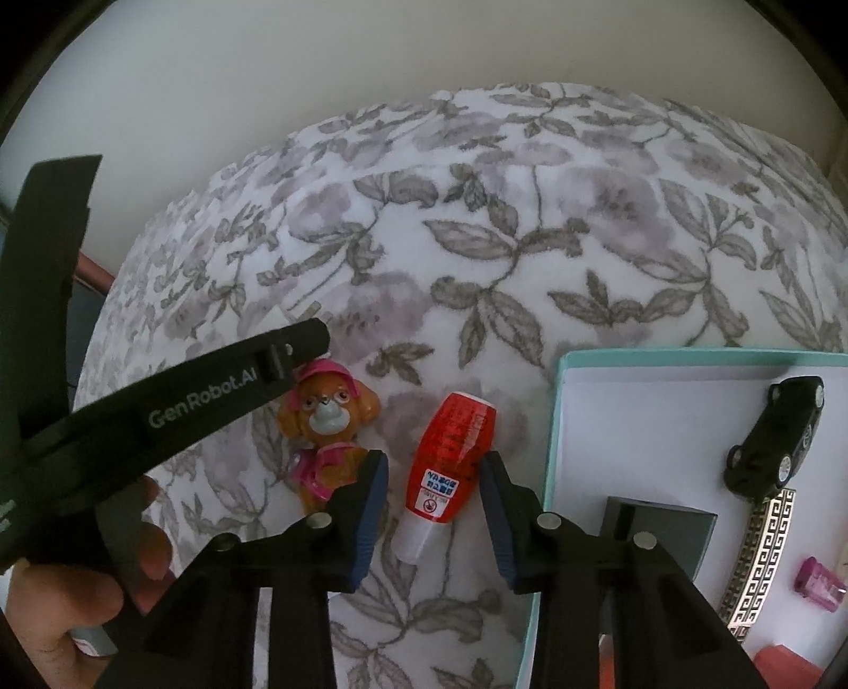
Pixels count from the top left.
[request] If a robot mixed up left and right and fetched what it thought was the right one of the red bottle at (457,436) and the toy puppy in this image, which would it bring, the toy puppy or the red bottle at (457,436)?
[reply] the toy puppy
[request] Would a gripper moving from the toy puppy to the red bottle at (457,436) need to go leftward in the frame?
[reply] no
